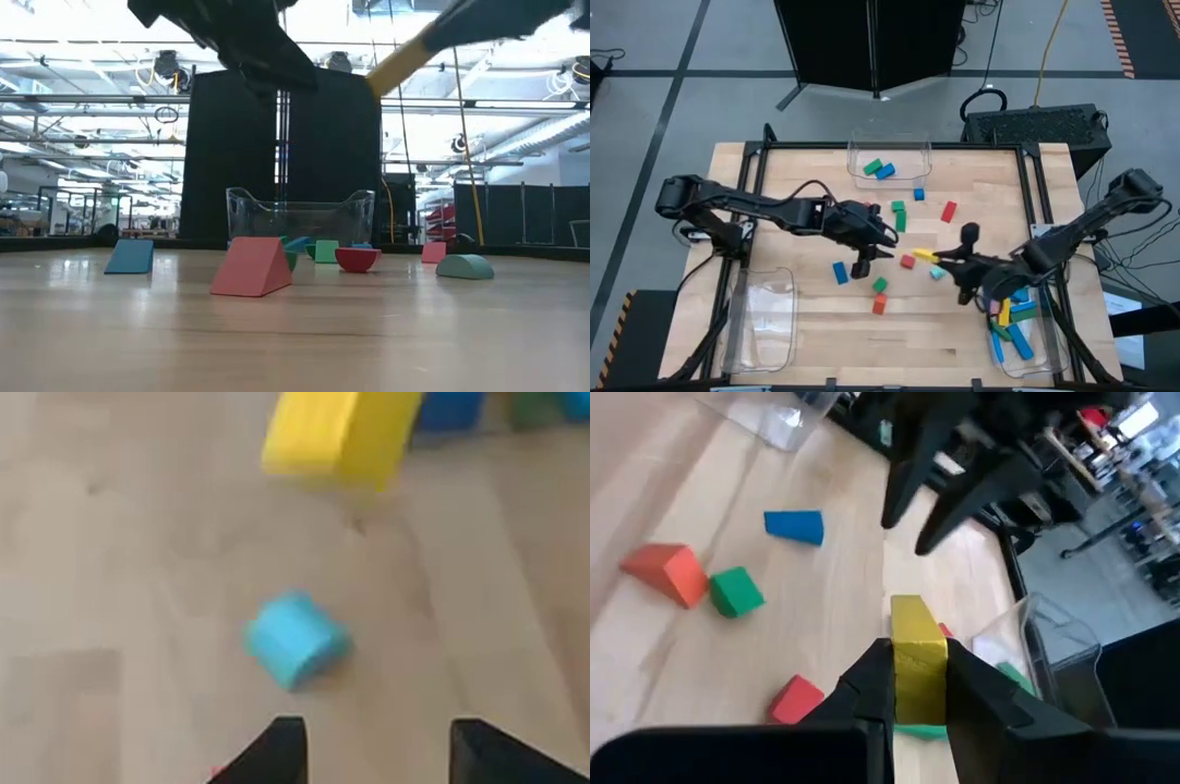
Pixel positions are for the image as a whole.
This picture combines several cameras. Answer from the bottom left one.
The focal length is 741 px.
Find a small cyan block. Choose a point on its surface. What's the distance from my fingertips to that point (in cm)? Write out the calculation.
Where the fingertips would meet: at (377, 764), depth ≈ 11.0 cm
Small cyan block: at (297, 639), depth ≈ 30.2 cm
Forward = object depth - fingertip depth = 30.2 - 11.0 = 19.2 cm
Right of the fingertips ≈ -1.5 cm
Down from the fingertips ≈ -1.8 cm
Straight-line distance = sqrt(forward^2 + right^2 + down^2) = sqrt(19.2^2 + (-1.5)^2 + (-1.8)^2) = 19.3 cm
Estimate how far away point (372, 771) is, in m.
0.29
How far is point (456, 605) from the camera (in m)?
0.34
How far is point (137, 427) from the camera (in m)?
0.39
